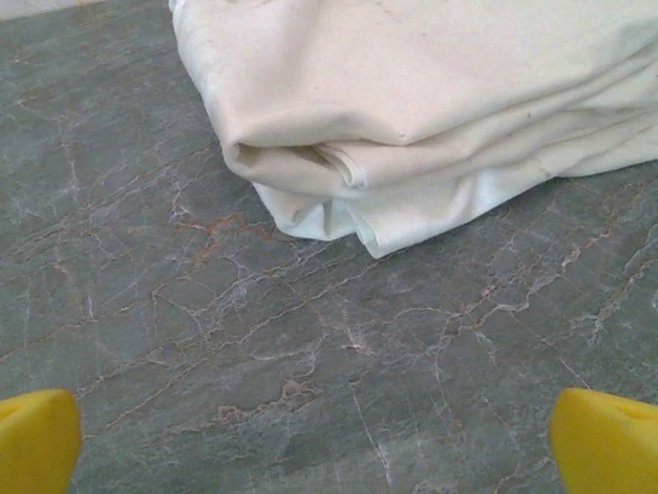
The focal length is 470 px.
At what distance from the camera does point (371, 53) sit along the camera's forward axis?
0.657ft

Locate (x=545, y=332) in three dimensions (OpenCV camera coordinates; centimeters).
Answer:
(7.8, 3.1, 17.3)

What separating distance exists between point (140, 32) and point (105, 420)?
0.271 metres

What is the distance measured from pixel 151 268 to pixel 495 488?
14.8cm

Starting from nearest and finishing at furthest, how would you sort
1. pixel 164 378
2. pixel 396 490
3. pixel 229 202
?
pixel 396 490 < pixel 164 378 < pixel 229 202

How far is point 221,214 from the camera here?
8.36 inches

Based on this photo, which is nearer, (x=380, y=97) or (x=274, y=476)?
(x=274, y=476)

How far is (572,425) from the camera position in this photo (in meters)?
0.089

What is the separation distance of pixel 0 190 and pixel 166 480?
0.172m

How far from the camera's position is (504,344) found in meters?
0.171

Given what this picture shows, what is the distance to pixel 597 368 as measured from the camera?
16.4cm

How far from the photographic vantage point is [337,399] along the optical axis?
0.526ft

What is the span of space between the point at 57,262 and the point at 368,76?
0.503 ft

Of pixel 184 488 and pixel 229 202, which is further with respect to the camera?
pixel 229 202

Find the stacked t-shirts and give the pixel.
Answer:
(430,57)

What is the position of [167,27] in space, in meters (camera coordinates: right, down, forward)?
(-0.114, -0.154, 0.322)

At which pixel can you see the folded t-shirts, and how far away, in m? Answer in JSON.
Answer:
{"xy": [430, 82], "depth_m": 0.187}

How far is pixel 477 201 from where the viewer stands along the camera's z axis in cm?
20.1

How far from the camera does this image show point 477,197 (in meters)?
0.201
